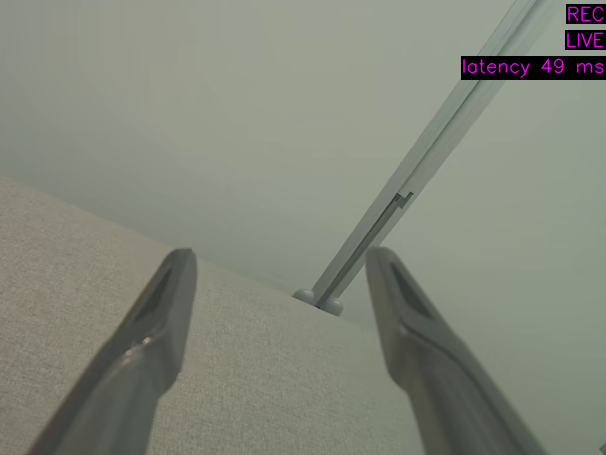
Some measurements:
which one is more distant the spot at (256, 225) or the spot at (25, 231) the spot at (256, 225)
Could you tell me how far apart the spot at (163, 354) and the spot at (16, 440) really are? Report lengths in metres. ~0.204 m
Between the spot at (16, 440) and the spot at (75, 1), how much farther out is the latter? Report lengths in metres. ~0.372 m
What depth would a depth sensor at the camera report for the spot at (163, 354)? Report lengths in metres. ~0.079 m
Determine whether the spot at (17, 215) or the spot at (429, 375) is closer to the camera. the spot at (429, 375)
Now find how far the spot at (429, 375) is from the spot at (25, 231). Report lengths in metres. ~0.389 m
